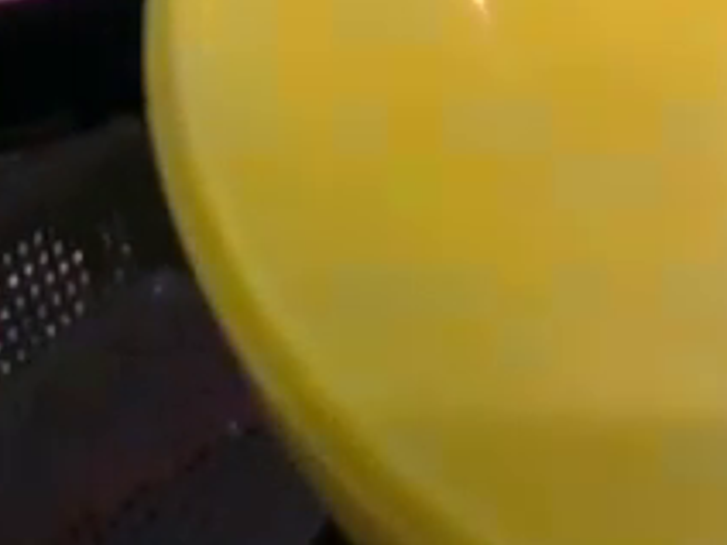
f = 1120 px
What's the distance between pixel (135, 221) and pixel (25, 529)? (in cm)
18.5

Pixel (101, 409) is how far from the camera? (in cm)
56.3

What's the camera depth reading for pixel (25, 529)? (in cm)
50.5

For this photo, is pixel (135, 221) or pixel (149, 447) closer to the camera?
pixel (149, 447)

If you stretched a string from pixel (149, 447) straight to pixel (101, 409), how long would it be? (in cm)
3.2

